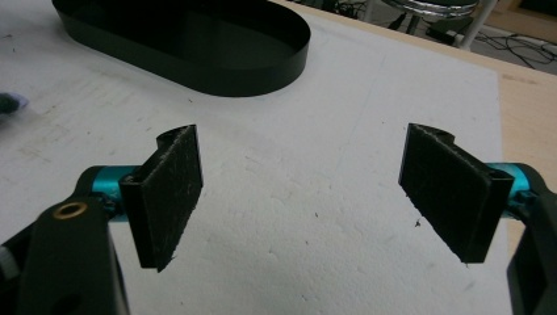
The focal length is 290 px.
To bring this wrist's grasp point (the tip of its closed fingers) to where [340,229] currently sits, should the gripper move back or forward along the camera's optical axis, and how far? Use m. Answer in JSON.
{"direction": "forward", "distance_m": 0.072}

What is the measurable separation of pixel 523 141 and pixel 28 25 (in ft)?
1.775

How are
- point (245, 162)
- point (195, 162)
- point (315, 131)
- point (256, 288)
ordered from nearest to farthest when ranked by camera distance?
1. point (195, 162)
2. point (256, 288)
3. point (245, 162)
4. point (315, 131)

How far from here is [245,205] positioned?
0.625ft

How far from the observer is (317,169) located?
215 mm

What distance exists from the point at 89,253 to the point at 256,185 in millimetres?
149

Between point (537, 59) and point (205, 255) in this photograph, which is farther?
point (537, 59)

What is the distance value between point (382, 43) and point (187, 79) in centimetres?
24.6

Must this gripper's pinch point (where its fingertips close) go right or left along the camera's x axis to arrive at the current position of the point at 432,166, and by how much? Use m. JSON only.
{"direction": "right", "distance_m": 0.041}

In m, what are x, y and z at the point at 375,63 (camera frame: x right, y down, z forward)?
(0.110, -0.106, 0.324)

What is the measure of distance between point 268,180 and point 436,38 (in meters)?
2.041

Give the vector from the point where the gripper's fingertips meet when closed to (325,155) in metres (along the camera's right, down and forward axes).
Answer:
(0.028, -0.008, 0.113)

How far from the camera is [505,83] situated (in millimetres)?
354

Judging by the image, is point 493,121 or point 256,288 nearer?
point 256,288

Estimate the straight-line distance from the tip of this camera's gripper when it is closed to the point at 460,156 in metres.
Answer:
0.054

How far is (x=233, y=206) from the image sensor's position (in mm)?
189

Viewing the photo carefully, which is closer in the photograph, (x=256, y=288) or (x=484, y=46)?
(x=256, y=288)

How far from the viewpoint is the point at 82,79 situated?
0.868 ft

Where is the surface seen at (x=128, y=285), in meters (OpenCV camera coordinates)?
(-0.081, 0.069, 0.153)

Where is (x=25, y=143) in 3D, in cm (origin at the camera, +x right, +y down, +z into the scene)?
(-18.7, -1.0, 21.0)

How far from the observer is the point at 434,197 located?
0.298ft

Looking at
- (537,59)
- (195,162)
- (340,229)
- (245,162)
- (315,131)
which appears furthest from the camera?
(537,59)

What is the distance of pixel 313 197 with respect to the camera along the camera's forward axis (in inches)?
7.82

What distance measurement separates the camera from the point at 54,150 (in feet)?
0.683

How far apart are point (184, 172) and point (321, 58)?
26.9 cm

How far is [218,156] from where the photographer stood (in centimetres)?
21.6

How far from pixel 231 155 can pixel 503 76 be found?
0.373 meters
